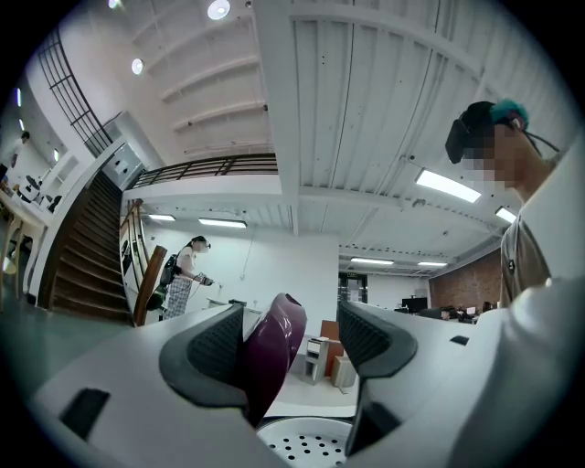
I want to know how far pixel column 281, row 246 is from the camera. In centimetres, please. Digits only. 305.2
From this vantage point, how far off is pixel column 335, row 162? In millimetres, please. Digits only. 1622
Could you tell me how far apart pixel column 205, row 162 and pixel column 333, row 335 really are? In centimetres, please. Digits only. 476.9
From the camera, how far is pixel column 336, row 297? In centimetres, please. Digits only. 252.9
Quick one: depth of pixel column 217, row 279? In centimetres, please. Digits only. 275.5
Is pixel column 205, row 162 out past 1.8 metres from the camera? Yes.
